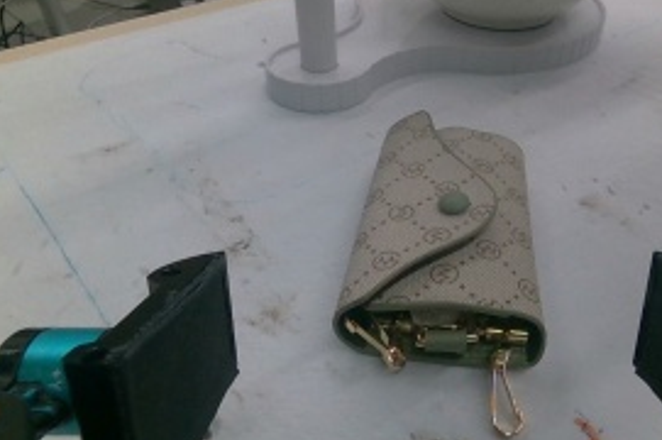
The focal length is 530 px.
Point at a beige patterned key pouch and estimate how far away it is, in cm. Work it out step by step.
Pixel: (440, 289)
Opposite edges: (355, 242), (538, 294)
Apparent span = sqrt((538 - 355)**2 + (294 - 242)**2) = 190 px
Real span ~ 6.1 cm
Distance = focal length * real span / apparent span = 530 * 6.1 / 190 = 17.0 cm
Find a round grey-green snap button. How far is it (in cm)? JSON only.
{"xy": [455, 201], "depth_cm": 17.7}
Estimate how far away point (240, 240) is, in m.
0.210
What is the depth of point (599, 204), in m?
0.231
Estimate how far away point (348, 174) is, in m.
0.242
